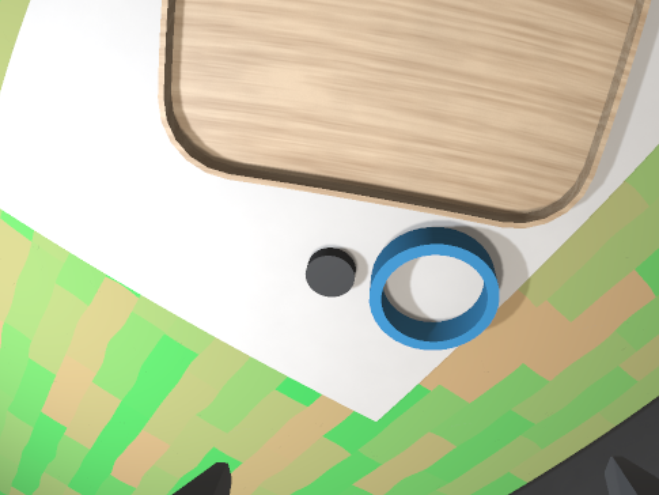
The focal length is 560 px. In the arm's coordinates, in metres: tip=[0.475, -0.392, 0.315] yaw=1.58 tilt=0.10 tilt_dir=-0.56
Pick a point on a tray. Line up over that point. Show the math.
Tray: at (402, 78)
Going straight down, the gripper lands at: (412, 95)
Offset right in the image ≈ -0.006 m
Offset up in the image ≈ 0.011 m
Image right, in the arm's axes = (cos(yaw), sin(yaw)) = (cos(1.58), sin(1.58)) = (-0.009, 1.000)
Image up, in the arm's axes = (-sin(yaw), cos(yaw)) = (-1.000, -0.009)
Move = offset right × image right + offset up × image up = -0.006 × (-0.009, 1.000) + 0.011 × (-1.000, -0.009) = (-0.011, -0.006) m
Goal = tip + move = (0.475, -0.392) + (-0.011, -0.006) = (0.464, -0.398) m
Distance to move = √((-0.011)² + (-0.006)²) = 0.013 m
Lined up before moving (within 0.02 m)? 0.013 < 0.02, so yes
